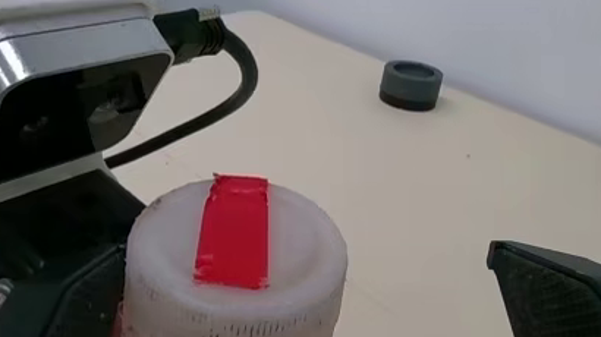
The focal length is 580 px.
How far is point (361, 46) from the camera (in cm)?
83.8
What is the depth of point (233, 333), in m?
0.10
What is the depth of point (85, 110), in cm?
13.7
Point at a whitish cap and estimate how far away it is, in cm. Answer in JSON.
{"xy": [233, 333], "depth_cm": 9.6}
